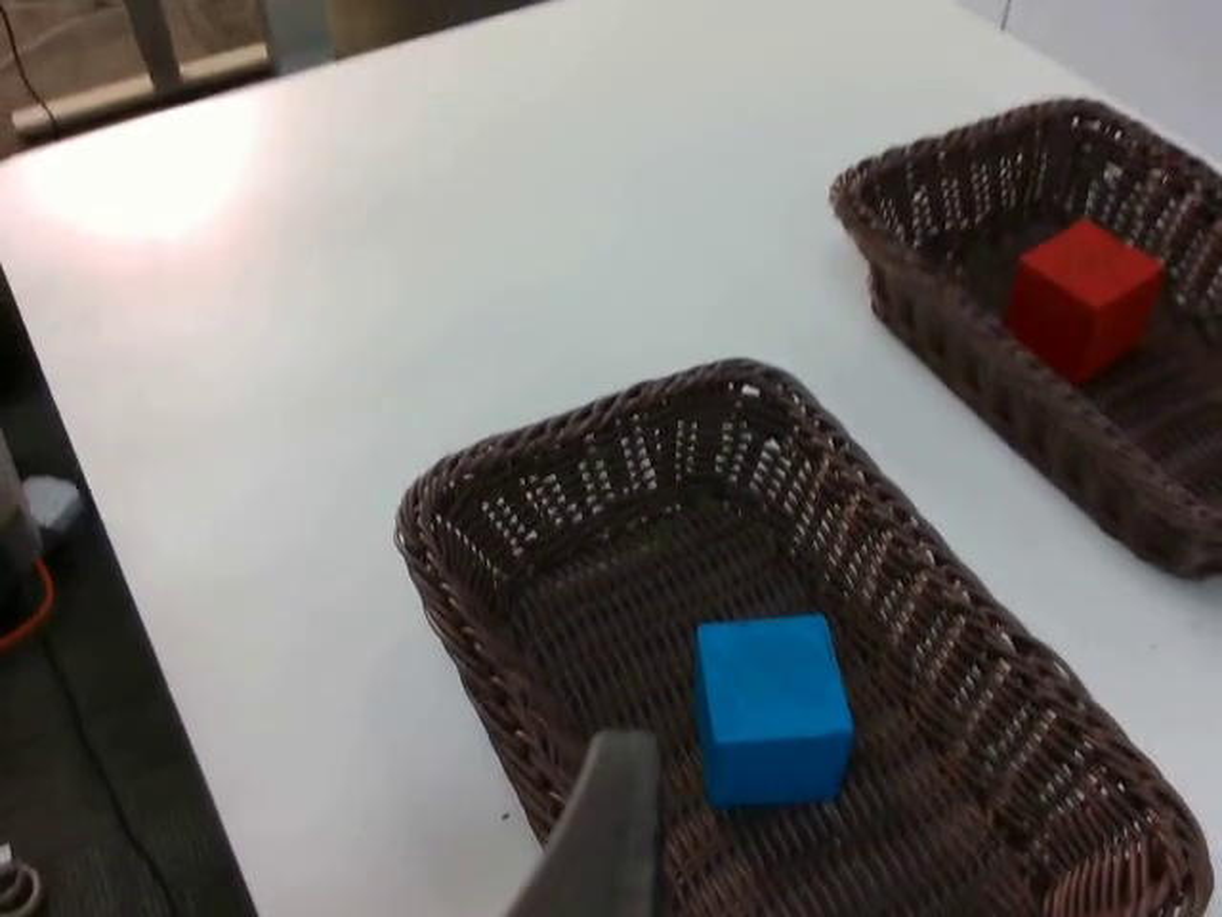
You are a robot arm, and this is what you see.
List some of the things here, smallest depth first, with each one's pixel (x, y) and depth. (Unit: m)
1. blue cube: [776, 723], 0.403 m
2. brown wicker basket: [568, 566], 0.515 m
3. red cube: [1083, 298], 0.547 m
4. brown wicker basket: [942, 226], 0.646 m

